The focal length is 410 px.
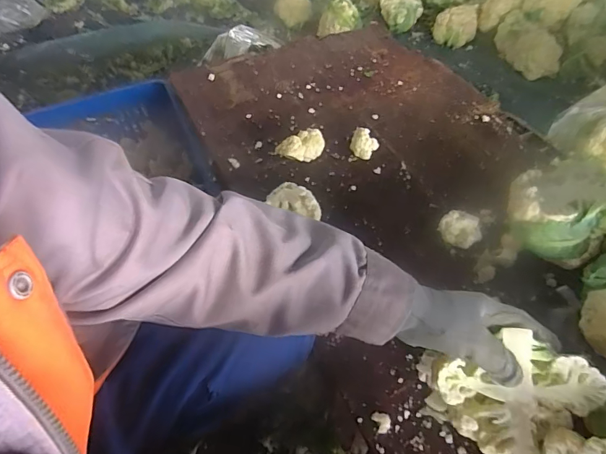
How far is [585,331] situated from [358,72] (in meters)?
0.600

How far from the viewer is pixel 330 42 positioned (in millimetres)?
932

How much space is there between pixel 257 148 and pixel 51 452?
1.906 ft

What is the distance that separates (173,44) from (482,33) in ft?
3.682

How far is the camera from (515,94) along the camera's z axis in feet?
4.075

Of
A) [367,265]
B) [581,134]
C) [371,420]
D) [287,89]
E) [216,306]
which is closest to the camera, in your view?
[216,306]

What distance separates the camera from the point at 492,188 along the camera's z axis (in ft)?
2.059

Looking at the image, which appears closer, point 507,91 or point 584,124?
point 584,124

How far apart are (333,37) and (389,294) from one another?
0.760m

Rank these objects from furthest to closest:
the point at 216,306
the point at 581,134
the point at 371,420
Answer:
the point at 581,134 → the point at 371,420 → the point at 216,306

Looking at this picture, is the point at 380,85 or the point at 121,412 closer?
the point at 121,412

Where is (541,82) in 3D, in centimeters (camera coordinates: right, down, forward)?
(70.5, -42.8, 126.2)

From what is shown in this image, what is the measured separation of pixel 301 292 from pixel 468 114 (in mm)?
553

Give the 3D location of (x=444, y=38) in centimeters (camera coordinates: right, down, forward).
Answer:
(47.5, -63.8, 142.2)

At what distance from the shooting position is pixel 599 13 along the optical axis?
1240mm

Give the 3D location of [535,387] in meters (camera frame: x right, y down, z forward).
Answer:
(0.210, 0.146, 0.386)

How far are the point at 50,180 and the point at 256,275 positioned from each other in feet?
0.563

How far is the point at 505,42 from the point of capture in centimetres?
133.7

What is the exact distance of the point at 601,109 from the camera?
0.694 metres

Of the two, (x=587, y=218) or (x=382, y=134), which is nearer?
(x=587, y=218)

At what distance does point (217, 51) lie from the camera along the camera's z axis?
1110 mm

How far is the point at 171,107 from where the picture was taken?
2.552 feet

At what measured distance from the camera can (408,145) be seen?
702 mm
